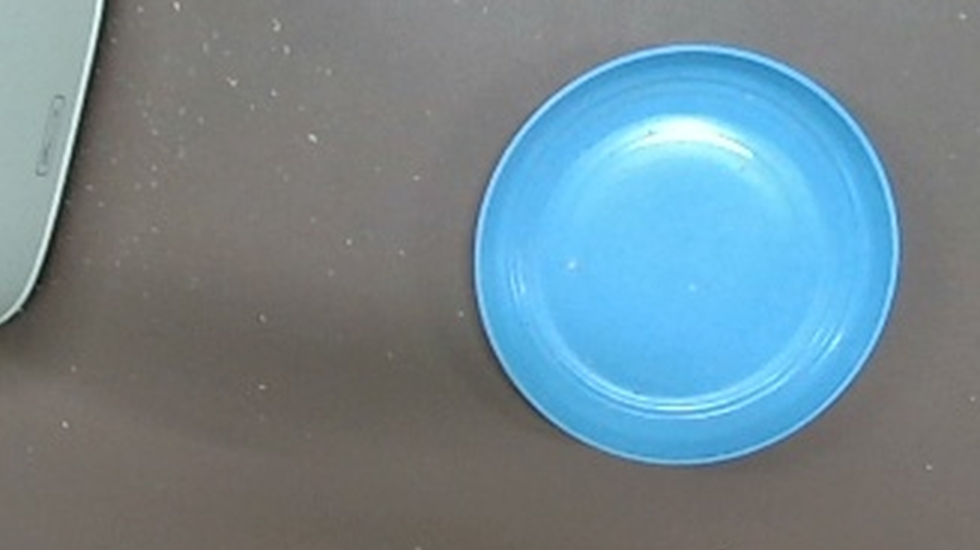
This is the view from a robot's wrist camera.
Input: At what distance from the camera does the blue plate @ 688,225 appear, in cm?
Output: It's about 55.9 cm away.
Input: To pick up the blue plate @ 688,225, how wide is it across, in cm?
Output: 19.9 cm wide.
